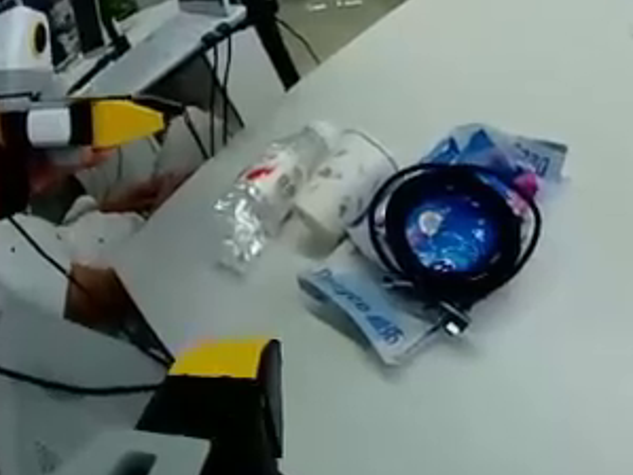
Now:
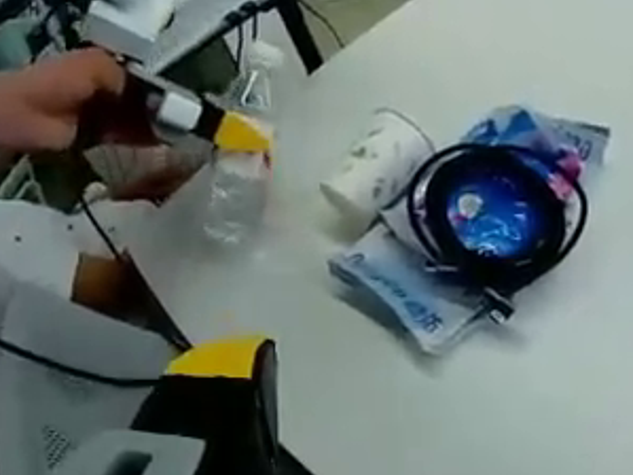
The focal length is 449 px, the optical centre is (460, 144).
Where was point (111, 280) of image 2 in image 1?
[98, 293]
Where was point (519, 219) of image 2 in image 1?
[477, 235]
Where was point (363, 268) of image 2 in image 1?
[329, 283]
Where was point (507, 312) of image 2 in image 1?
[461, 325]
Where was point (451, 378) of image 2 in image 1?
[413, 388]
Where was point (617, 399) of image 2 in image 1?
[568, 408]
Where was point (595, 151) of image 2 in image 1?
[553, 167]
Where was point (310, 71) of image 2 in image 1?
[286, 87]
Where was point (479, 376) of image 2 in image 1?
[438, 385]
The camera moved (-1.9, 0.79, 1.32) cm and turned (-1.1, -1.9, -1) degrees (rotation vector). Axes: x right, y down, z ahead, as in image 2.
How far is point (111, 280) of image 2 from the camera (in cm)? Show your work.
In image 1: (98, 293)
Lens distortion: too large to triangulate
Depth by eye ≈ 39.3 cm
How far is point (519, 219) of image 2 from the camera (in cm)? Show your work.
In image 1: (477, 235)
Lens distortion: small
Corrected for the turn = (477, 235) rotated by (1.1, 1.9, 1) degrees = (490, 227)
Disparity in x = 490 - 519 = -29 px
Pixels from centre = 490 - 460 = 30 px
Depth = (focal length × move right - pixels from centre × move ahead) / disparity = (449 × (-1.9) - 30 × 1.32) / (-29) = (-853.1 - 39.6) / (-29) = -892.7 / (-29) = 30.8 cm
